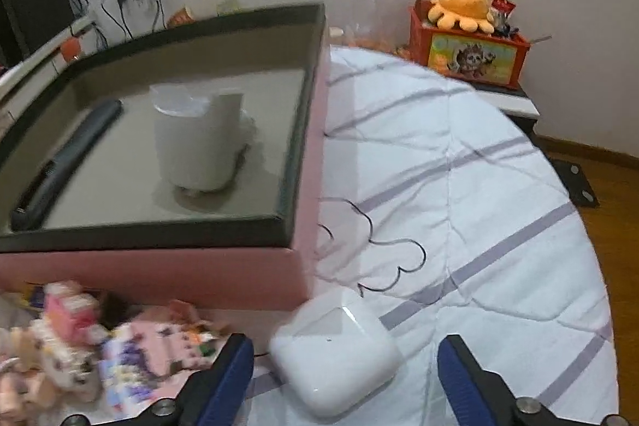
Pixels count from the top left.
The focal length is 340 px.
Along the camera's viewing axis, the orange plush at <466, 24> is 27 inches out.
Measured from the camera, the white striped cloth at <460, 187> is 7 inches away.
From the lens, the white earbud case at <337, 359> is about 4 inches away.
